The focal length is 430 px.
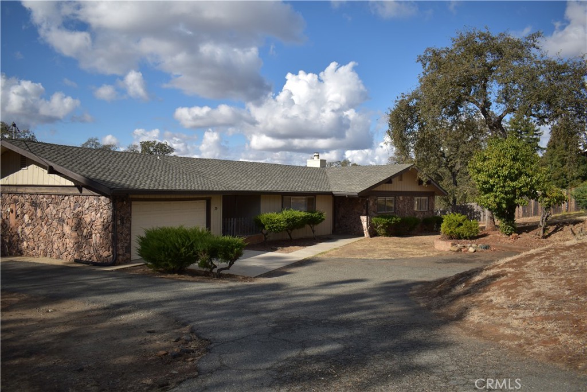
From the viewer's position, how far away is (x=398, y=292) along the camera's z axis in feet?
33.6

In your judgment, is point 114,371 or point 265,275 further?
point 265,275

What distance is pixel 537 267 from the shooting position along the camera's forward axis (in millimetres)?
8852

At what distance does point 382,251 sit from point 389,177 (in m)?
7.07

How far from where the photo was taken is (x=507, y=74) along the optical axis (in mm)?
23188

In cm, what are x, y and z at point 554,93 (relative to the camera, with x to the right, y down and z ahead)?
(1385, -544, 2256)

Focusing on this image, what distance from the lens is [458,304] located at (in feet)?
27.0

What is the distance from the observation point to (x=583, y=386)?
461cm

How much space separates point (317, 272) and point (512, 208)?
39.4 feet

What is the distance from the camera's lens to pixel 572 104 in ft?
74.8

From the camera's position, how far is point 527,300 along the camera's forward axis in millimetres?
7363

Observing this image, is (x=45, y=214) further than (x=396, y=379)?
Yes

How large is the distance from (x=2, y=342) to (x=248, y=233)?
45.8ft

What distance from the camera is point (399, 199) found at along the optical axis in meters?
26.8

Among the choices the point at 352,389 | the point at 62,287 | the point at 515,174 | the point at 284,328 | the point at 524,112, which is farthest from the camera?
the point at 524,112

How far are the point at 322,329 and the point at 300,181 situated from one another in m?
17.9

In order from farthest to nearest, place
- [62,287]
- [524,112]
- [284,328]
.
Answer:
[524,112]
[62,287]
[284,328]

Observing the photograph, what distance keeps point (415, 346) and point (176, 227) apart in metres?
11.9

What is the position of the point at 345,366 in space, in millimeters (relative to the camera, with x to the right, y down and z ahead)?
(663, 2152, 5379)

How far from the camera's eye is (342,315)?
316 inches

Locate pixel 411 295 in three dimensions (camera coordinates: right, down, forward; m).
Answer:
(2.75, 2.30, 9.88)

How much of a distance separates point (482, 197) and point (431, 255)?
554 centimetres

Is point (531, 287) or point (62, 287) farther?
point (62, 287)
